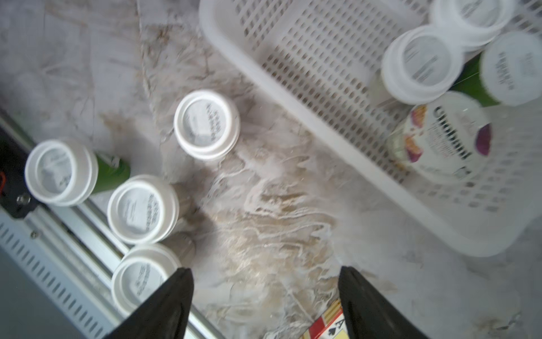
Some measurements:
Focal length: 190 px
the Chobani cup located at 66,173 lateral offset from jaws (inches): 9.0 to the left
distance camera to the Chobani cup located at 66,173 (inches): 8.5
